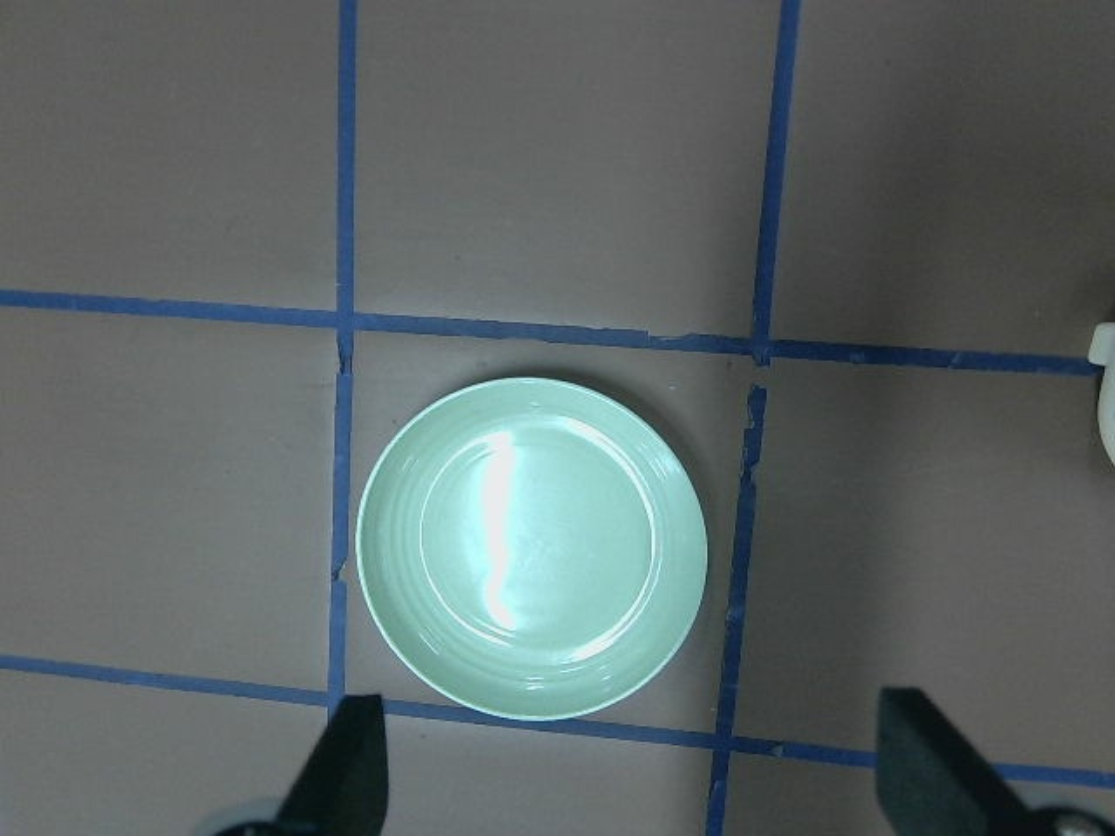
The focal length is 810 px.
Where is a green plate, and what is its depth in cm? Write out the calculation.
Pixel: (532, 549)
Opposite edges: (407, 425), (654, 672)
Size in pixels = sqrt((654 - 407)^2 + (672 - 425)^2) = 349 px
True size: about 20.6 cm
Depth = focal length * true size / size in pixels = 810 * 20.6 / 349 = 47.8 cm
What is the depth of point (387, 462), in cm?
47.1
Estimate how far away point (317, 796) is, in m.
0.115
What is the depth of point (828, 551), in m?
0.471
